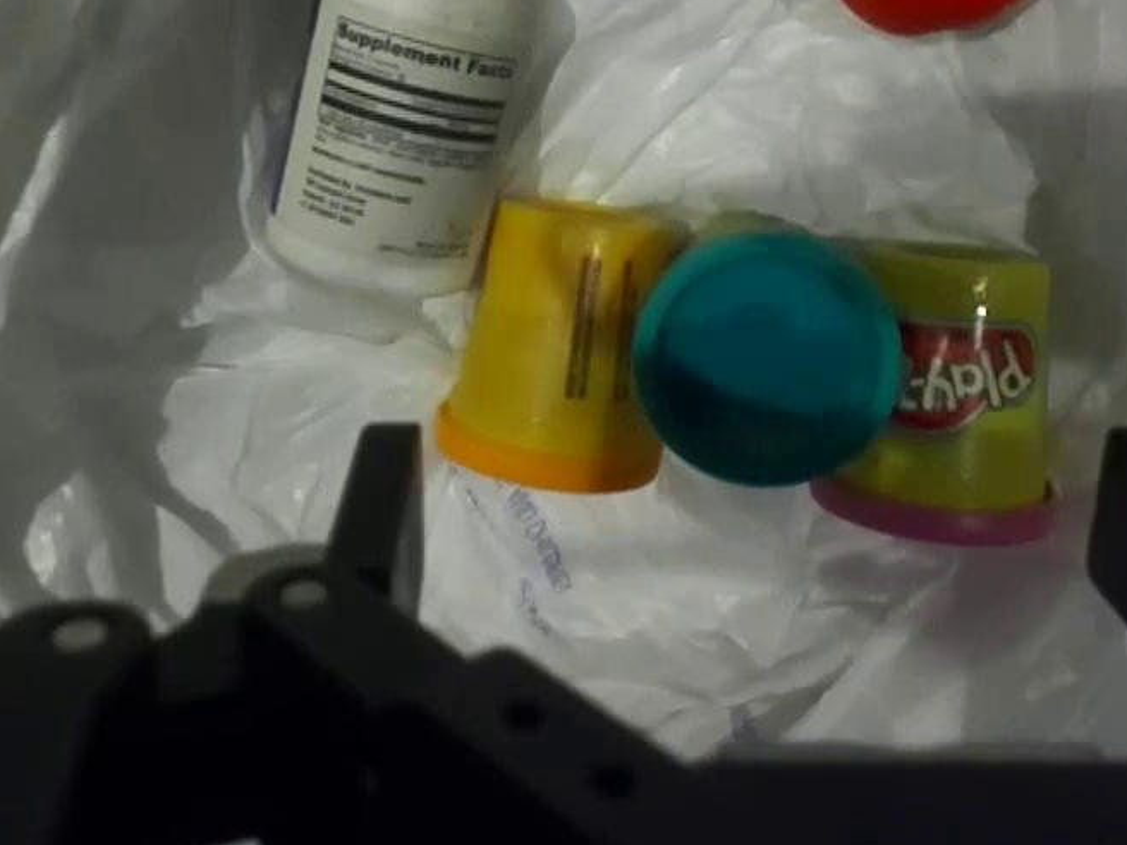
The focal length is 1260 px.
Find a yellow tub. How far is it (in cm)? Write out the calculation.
Pixel: (567, 332)
Opposite edges: (543, 489), (574, 202)
Size in pixels = sqrt((574 - 543)**2 + (489 - 202)**2) = 289 px
Actual size ~ 5.9 cm
Distance = focal length * actual size / size in pixels = 1260 * 5.9 / 289 = 25.7 cm
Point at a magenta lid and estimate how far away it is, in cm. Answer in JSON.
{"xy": [938, 516], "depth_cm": 25.3}
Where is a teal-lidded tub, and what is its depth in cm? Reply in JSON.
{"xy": [767, 356], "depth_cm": 24.3}
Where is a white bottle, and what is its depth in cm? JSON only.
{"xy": [401, 133], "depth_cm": 24.5}
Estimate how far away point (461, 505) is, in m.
0.307
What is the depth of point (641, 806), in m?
0.082
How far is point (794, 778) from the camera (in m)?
0.094
